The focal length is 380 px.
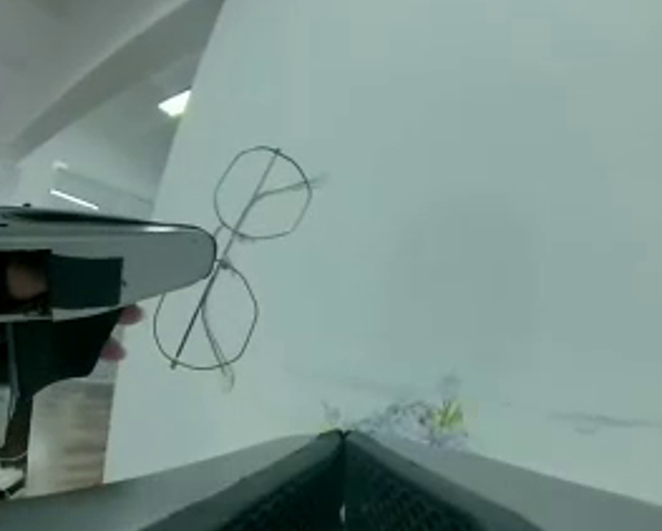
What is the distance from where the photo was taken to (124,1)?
167.7 centimetres

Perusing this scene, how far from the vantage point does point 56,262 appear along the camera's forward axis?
162 millimetres

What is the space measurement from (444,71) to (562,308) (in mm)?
450

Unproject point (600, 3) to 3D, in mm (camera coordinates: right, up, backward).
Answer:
(452, 443, -475)

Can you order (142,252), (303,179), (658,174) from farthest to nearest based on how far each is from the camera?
(303,179) → (658,174) → (142,252)

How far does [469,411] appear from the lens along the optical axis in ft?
1.465

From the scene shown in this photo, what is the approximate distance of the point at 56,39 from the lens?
8.181 feet

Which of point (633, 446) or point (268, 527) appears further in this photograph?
point (633, 446)

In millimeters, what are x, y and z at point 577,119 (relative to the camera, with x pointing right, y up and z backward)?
(353, 209, -462)

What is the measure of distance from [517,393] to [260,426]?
411 mm

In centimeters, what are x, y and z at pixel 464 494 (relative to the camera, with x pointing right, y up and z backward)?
(2.9, -5.1, -7.4)

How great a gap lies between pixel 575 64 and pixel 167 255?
626 mm

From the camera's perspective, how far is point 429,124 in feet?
1.957

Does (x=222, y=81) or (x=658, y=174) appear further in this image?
(x=222, y=81)

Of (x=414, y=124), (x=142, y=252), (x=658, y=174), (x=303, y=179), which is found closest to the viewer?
(x=142, y=252)

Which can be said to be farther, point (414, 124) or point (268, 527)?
point (414, 124)

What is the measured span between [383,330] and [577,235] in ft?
0.968

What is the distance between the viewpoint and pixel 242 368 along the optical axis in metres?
0.670

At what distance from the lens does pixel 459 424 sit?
1.471 feet

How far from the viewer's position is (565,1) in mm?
513

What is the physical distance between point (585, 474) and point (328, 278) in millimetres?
454

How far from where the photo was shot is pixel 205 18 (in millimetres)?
1268

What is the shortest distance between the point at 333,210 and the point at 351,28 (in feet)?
1.529
